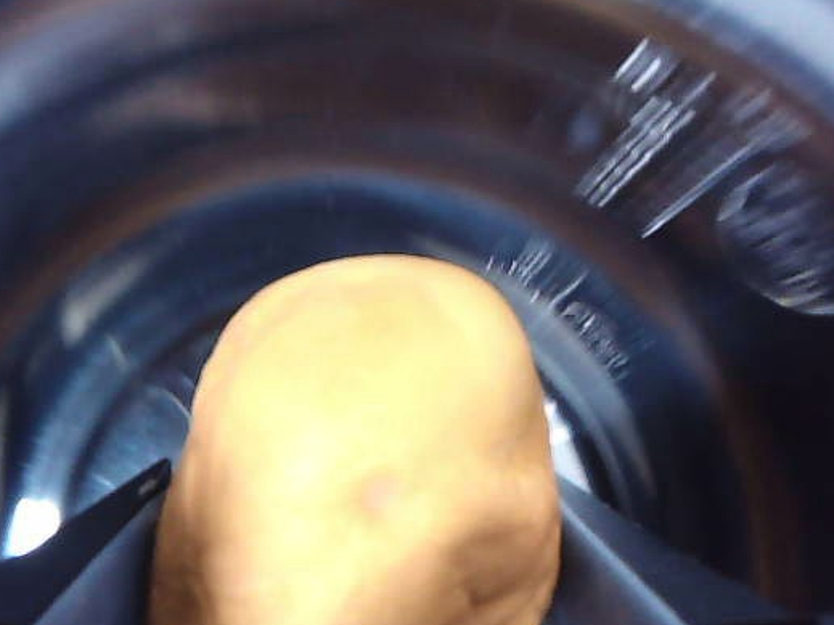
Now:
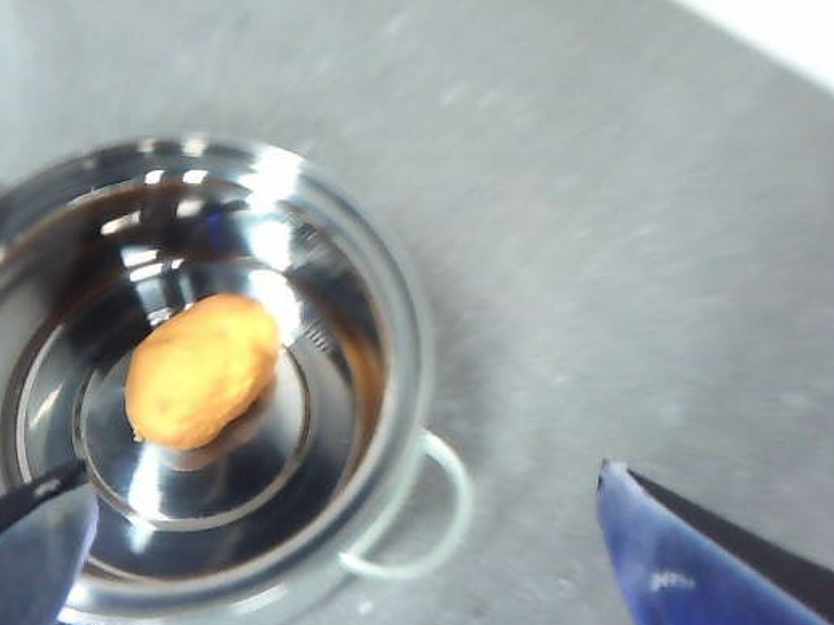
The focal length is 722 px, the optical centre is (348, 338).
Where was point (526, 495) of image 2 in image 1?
out of view
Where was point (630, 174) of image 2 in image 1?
out of view
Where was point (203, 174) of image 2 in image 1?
out of view
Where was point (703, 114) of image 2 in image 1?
out of view
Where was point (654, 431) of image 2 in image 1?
out of view
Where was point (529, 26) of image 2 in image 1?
out of view
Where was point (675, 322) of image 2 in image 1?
out of view
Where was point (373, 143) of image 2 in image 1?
out of view
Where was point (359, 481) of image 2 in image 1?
out of view
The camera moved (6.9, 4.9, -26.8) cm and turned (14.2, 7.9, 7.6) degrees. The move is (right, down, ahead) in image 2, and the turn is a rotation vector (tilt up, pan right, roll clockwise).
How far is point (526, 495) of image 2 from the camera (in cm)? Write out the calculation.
Same point in image 1: out of view, so can't triangulate
Depth by eye: about 45.5 cm
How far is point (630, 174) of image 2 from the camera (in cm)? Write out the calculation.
Same point in image 1: out of view, so can't triangulate
Depth by eye: about 55.9 cm
